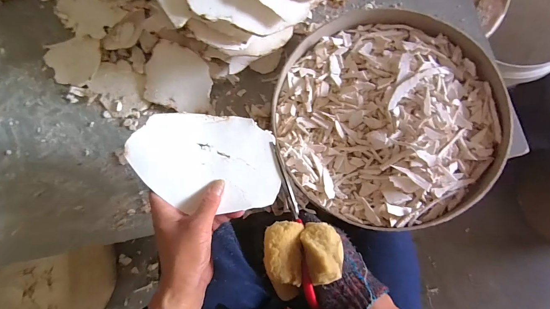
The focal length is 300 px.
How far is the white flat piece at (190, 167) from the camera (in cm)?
33.9
